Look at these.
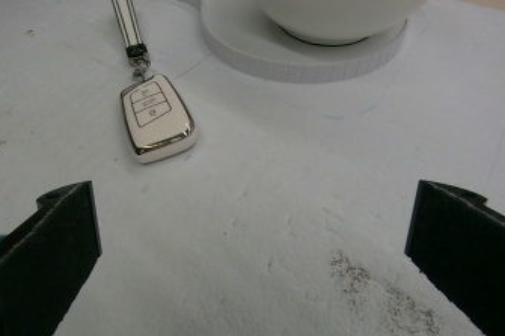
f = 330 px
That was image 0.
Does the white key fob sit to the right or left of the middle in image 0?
left
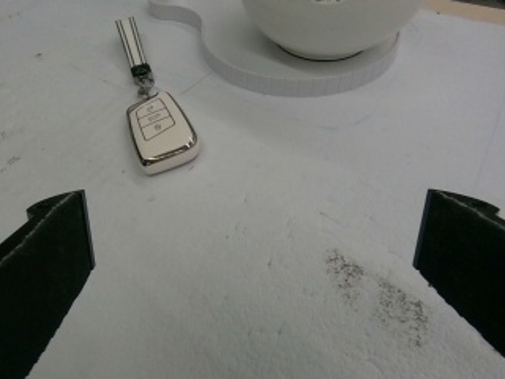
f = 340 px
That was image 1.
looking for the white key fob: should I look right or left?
left
